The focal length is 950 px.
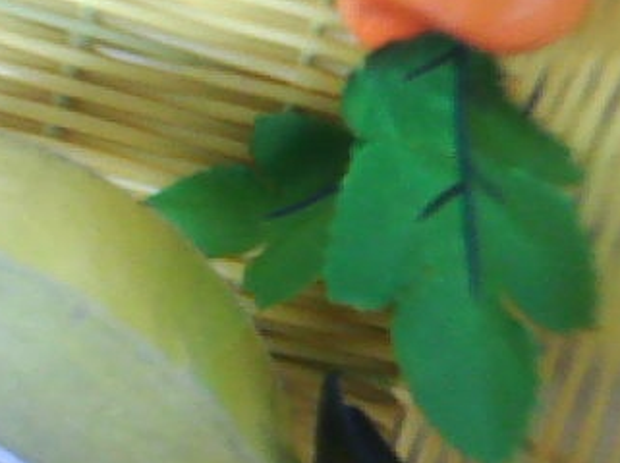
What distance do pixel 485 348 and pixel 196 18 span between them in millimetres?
82

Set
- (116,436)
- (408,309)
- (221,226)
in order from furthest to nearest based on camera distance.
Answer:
(221,226), (408,309), (116,436)

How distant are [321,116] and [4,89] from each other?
0.059 metres

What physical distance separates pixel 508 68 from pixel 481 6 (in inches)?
0.89

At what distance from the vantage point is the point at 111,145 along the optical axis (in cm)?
17.7

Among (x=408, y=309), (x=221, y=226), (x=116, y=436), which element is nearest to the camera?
(x=116, y=436)

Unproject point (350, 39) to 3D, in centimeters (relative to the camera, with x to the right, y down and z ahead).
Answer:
(0.7, -3.6, 17.8)

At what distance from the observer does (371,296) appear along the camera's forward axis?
138 millimetres

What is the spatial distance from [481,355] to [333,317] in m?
0.054

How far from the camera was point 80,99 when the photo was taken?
0.176m

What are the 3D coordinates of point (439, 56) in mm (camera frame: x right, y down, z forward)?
(20, -27, 149)

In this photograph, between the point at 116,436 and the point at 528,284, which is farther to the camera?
the point at 528,284

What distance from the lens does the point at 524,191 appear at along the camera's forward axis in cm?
14.6

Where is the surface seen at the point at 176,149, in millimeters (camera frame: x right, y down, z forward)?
(-25, -16, 178)

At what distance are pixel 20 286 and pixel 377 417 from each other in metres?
0.120

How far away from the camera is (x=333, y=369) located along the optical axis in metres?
0.187

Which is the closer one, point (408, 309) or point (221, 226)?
point (408, 309)

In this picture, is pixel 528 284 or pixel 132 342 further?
pixel 528 284

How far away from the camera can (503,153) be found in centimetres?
14.7

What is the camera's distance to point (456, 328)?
0.137 meters

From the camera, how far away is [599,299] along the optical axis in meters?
0.147

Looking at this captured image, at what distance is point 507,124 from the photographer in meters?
0.152
